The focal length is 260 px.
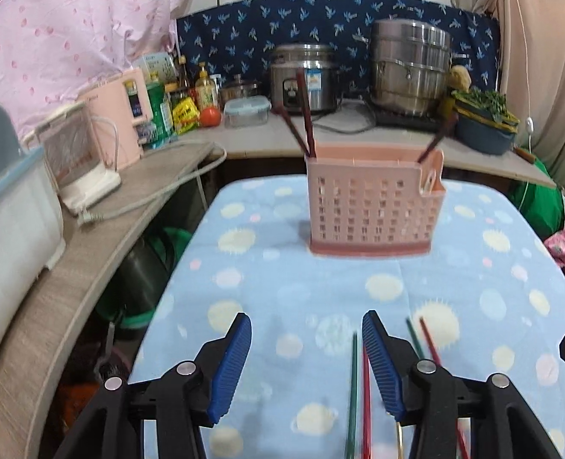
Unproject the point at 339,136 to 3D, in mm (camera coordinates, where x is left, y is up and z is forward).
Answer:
(-150, 254, 669)

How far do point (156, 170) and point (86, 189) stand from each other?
16.8 centimetres

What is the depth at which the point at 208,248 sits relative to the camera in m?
0.413

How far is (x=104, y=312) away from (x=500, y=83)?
5.213 ft

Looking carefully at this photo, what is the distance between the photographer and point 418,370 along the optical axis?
0.066 m

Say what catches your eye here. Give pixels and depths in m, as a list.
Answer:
- table (497, 269): 0.300 m
- pink basket (372, 201): 0.307 m

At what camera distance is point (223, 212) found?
49.2 cm

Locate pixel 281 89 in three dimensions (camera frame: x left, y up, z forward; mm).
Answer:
(13, 470, 794)

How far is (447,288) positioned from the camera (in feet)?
0.962

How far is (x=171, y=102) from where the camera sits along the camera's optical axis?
86.0 centimetres

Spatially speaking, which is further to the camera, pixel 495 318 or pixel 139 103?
pixel 139 103

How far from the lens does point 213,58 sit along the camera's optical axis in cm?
99.9

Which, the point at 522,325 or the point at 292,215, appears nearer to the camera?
the point at 522,325

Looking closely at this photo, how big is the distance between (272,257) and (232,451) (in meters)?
0.263

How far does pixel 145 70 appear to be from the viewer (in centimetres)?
80.5

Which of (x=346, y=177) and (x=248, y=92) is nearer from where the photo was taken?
(x=346, y=177)

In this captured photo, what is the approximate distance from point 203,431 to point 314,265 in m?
0.255

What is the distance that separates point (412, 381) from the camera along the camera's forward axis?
6.5 centimetres
